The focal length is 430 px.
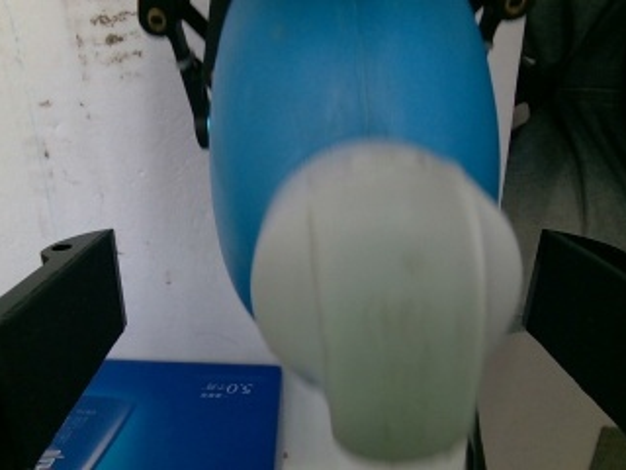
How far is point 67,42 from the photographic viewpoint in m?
0.244

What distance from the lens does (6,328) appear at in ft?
0.192

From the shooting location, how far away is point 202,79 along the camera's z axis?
144 millimetres

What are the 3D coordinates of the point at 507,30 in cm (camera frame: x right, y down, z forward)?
(11.2, -11.8, 25.2)

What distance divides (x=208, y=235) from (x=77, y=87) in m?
0.122

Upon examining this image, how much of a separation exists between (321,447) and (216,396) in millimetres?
112

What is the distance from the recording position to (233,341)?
0.306 m

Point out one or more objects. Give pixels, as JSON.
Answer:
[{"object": "white cap", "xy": [384, 294]}]

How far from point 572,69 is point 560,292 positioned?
368 millimetres

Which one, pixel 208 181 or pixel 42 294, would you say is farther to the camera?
pixel 208 181

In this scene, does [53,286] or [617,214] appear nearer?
[53,286]

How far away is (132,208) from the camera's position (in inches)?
10.82

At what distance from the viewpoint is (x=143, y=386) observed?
28.0 cm

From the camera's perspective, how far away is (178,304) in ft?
0.971

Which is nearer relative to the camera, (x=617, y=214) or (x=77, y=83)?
(x=77, y=83)

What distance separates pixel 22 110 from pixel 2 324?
10.12 inches

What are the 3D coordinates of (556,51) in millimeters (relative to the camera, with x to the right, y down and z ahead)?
(207, -157, 375)

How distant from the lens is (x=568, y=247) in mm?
91
